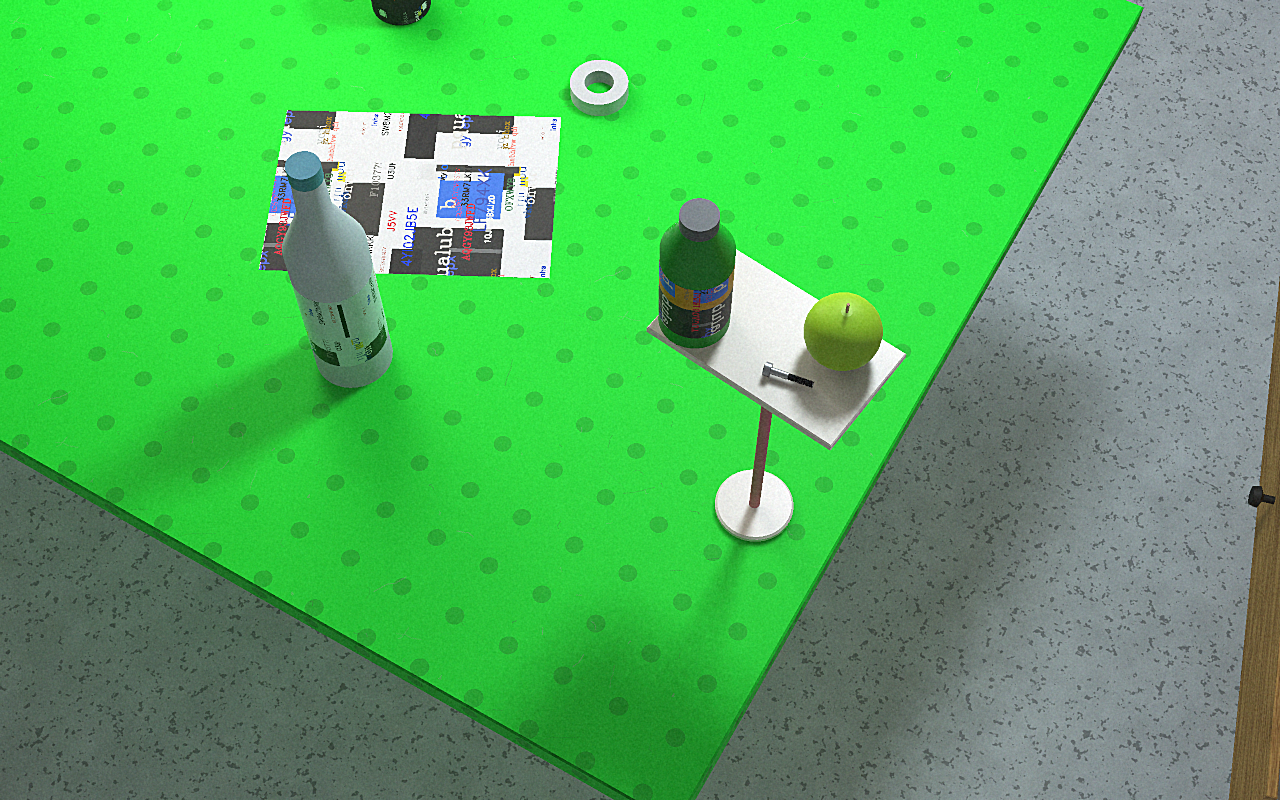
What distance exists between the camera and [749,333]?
4.415ft

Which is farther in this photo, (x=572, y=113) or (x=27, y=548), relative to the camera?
(x=27, y=548)

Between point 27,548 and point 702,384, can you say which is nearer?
point 702,384

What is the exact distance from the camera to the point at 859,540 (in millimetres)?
2540

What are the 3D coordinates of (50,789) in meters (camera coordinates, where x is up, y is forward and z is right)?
(-0.539, 2.346, -0.815)

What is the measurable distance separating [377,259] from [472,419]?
8.52 inches

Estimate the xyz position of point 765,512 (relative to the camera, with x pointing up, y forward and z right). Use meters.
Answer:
(-0.105, 1.584, 0.117)

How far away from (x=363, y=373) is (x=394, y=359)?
0.146ft

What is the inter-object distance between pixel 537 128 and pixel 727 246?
620 millimetres

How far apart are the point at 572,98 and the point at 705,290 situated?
63.2 cm

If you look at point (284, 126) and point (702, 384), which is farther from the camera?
point (284, 126)

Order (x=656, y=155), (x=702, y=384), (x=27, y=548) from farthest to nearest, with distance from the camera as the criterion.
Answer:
(x=27, y=548)
(x=656, y=155)
(x=702, y=384)

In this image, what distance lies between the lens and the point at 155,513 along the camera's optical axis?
159.2 cm

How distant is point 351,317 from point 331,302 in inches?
1.32

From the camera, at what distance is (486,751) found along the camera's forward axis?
93.48 inches

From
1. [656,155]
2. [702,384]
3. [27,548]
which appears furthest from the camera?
[27,548]

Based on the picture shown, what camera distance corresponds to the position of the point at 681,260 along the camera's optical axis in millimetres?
1252

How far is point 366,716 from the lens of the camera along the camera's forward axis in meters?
2.400

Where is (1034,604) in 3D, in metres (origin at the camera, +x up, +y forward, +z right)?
(-0.300, 2.488, 0.579)

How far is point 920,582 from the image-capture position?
250.6 centimetres

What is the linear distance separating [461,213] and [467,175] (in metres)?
0.050

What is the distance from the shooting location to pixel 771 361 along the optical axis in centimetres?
133.3

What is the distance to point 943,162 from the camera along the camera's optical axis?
5.915 ft
